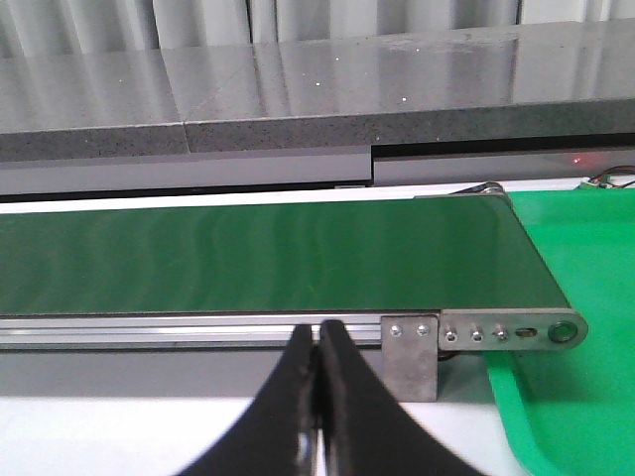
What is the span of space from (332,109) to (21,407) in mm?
421

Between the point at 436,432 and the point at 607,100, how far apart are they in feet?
1.388

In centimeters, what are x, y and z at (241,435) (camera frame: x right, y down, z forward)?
(-1.0, 3.0, 7.1)

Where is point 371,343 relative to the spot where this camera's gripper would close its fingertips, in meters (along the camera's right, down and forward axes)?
(0.032, 0.040, 0.184)

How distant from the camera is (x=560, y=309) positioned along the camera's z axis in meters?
0.278

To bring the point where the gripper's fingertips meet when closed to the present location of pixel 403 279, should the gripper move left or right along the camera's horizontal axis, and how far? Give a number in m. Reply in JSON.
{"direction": "right", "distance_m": 0.055}

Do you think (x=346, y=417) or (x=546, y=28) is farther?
(x=546, y=28)

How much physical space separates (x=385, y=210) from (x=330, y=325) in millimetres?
297

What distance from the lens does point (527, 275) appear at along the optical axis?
0.309 m

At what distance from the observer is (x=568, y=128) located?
54.4 centimetres

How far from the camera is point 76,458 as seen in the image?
29.7cm

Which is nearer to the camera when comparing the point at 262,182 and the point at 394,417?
the point at 394,417

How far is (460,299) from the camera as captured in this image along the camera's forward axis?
293 millimetres

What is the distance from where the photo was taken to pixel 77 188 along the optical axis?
637 mm

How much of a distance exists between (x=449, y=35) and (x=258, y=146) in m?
0.594

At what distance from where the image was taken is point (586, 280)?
408 millimetres

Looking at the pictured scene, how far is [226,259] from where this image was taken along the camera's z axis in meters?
0.355

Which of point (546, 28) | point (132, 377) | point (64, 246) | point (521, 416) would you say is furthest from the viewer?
point (546, 28)

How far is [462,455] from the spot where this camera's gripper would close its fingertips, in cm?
20.9

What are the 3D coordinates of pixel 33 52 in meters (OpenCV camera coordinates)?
(-0.655, -0.407, 1.149)

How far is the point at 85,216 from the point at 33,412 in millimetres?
168

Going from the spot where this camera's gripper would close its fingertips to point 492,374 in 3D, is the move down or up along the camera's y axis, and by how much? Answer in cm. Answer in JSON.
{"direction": "down", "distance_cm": 5.6}

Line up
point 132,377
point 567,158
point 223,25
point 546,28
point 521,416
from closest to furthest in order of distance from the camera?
point 521,416 → point 132,377 → point 567,158 → point 546,28 → point 223,25

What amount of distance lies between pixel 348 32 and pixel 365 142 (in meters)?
0.630

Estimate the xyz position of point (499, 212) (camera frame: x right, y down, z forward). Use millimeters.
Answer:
(145, -11, 384)

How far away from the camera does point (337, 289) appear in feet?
1.027

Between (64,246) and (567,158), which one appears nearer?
(64,246)
